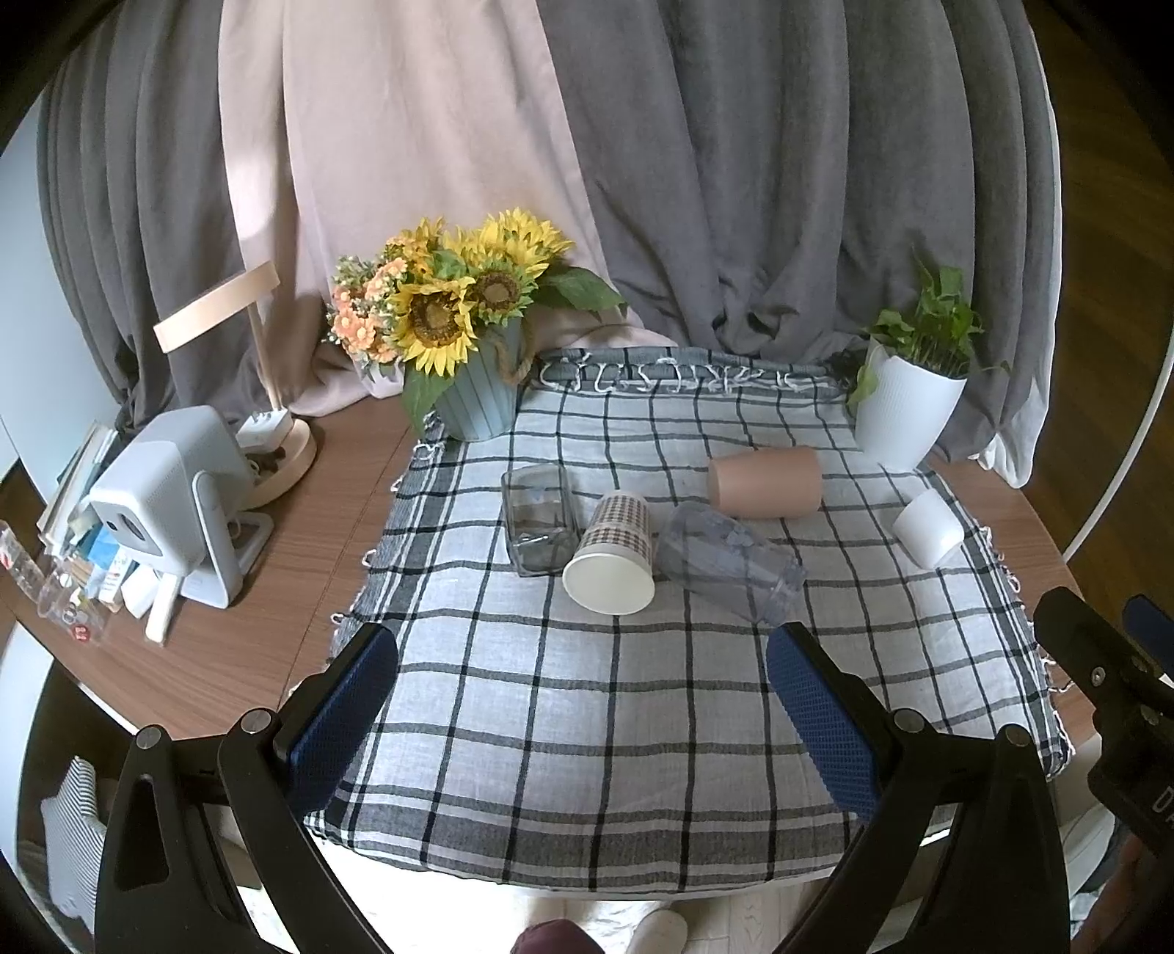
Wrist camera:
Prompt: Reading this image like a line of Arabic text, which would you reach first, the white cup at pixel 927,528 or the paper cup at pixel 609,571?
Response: the white cup

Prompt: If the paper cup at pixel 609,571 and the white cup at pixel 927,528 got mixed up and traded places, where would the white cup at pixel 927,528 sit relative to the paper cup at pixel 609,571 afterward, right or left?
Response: left

